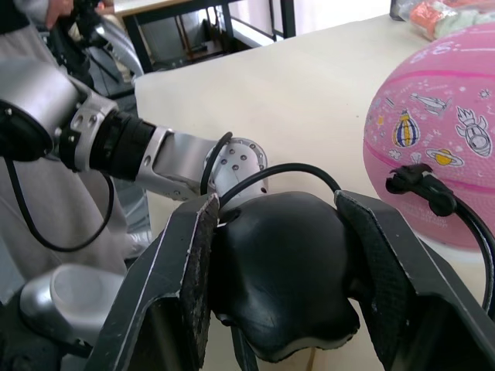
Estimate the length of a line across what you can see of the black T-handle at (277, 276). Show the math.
Physical size ≈ 3.7 cm
Opposite edges: (211, 280), (354, 273)
Size in pixels = √((354 − 211)² + (280 − 273)²) = 143 px
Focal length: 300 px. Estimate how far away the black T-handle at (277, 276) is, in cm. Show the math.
Depth = focal length × physical size ÷ size in pixels = 300 × 3.7 ÷ 143 = 7.8 cm
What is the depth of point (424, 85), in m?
0.207
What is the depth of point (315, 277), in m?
0.070
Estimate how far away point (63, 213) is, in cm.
77.1
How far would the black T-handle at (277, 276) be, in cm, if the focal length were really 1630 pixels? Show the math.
Depth = focal length × physical size ÷ size in pixels = 1630 × 3.7 ÷ 143 = 42.2 cm
